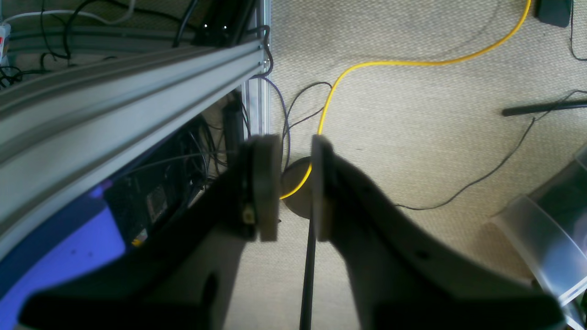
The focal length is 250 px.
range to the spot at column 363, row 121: 662 millimeters
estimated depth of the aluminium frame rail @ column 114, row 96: 190 millimeters
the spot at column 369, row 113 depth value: 650 millimeters
